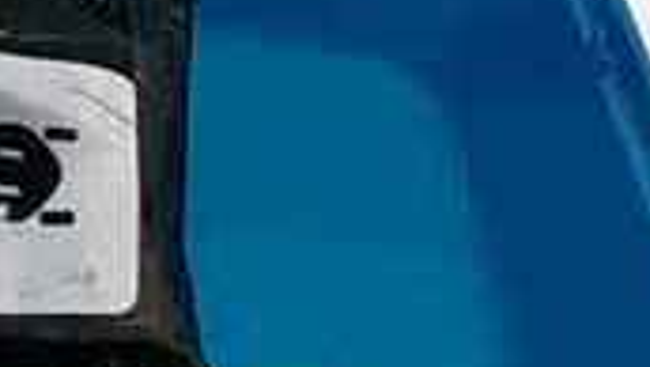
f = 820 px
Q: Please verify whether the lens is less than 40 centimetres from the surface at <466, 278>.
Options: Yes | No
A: Yes
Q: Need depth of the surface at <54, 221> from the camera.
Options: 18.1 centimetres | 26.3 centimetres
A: 18.1 centimetres
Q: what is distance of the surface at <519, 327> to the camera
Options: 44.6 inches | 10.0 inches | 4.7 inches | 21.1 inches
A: 10.0 inches
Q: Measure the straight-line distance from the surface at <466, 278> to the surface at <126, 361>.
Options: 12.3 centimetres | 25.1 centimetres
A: 12.3 centimetres
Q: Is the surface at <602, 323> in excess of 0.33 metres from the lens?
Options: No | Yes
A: No
